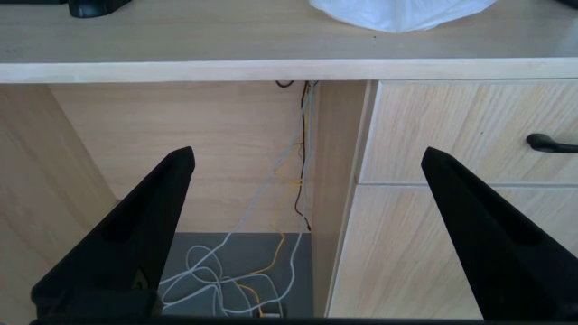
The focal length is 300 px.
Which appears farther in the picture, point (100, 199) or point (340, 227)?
point (100, 199)

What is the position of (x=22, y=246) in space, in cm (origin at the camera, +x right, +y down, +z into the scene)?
(-63.4, 19.3, 69.9)

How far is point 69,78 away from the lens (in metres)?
0.240

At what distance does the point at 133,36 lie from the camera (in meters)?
0.277

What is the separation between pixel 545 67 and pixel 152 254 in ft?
0.952

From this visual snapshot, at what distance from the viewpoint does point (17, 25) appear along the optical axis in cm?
31.6

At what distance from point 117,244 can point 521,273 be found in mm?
103

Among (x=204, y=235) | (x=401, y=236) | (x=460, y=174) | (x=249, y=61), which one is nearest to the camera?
(x=460, y=174)

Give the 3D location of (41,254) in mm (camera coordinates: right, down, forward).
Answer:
(-632, 226, 752)

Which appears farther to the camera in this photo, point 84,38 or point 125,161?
point 125,161

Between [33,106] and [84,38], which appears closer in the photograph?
[84,38]

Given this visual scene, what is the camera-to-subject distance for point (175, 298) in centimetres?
100.2

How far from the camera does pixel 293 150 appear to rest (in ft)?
2.856

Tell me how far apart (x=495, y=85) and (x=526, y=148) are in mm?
89

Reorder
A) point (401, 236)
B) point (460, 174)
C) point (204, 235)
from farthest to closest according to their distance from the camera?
point (204, 235), point (401, 236), point (460, 174)

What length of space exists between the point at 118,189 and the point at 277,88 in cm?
65.7

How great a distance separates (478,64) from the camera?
0.224m

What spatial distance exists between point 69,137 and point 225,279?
2.117 feet

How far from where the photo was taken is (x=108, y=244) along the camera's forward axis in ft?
0.251

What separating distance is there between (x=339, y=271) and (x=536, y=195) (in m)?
0.265

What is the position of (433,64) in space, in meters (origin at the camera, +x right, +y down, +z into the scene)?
(0.108, -0.076, 0.223)

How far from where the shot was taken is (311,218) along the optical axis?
3.258 feet

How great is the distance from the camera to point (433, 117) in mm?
257
